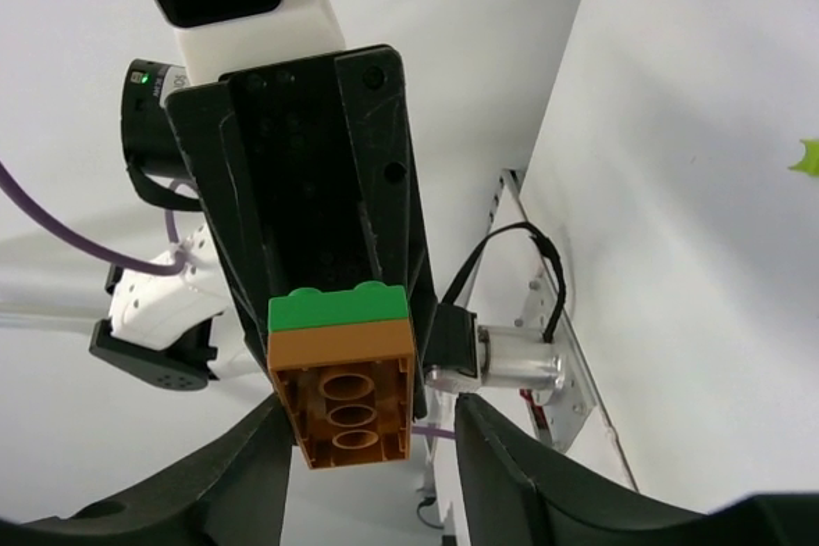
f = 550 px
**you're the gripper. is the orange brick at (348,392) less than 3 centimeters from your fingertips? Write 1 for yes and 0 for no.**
1

